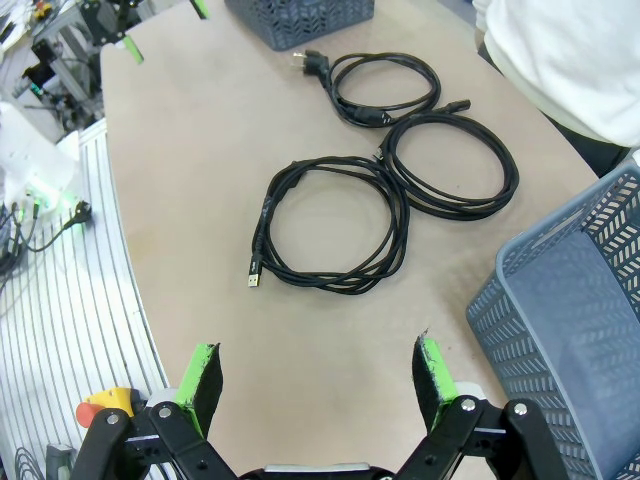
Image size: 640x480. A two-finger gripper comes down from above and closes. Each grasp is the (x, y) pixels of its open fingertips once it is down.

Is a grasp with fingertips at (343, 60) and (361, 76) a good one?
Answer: Yes

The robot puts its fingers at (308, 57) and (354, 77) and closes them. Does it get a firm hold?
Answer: Yes

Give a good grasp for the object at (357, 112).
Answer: [[319, 91], [347, 90]]

